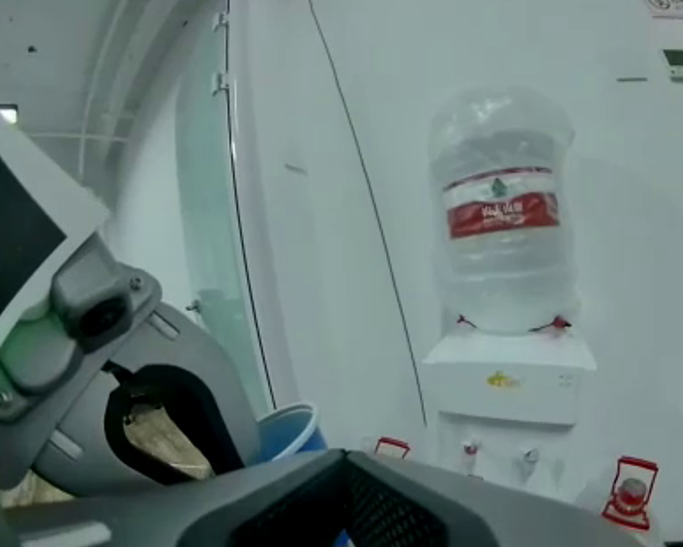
more distant: the point at <535, 147> or the point at <371, 179>:
The point at <371, 179>
more distant: the point at <247, 366> or the point at <567, 406>:
The point at <247, 366>
more distant: the point at <362, 149> or the point at <438, 431>:
The point at <362, 149>
